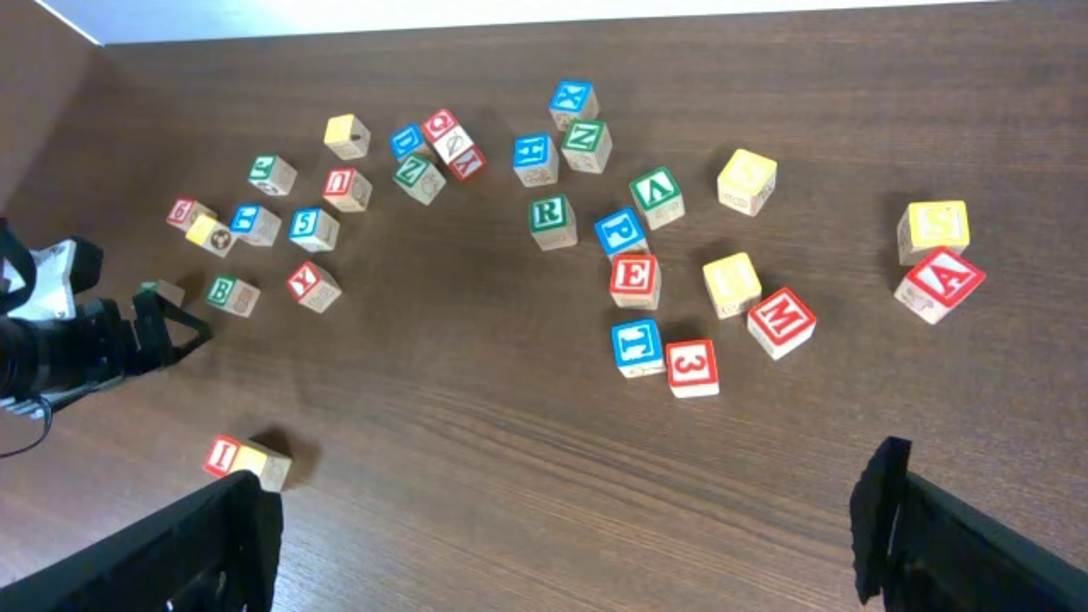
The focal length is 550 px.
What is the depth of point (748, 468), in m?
0.352
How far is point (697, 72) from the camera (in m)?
0.477
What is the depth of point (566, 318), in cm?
43.1
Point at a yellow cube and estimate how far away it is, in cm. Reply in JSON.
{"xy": [935, 225], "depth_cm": 34.0}
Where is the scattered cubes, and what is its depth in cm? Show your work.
Pixel: (655, 274)
Opposite edges: (611, 279), (660, 283)
Size in the image = √((660 - 611)² + (283 - 279)²) = 49 px
Physical size ≈ 3.5 cm
Depth = focal length · physical size / size in the image = 550 · 3.5 / 49 = 39.3 cm
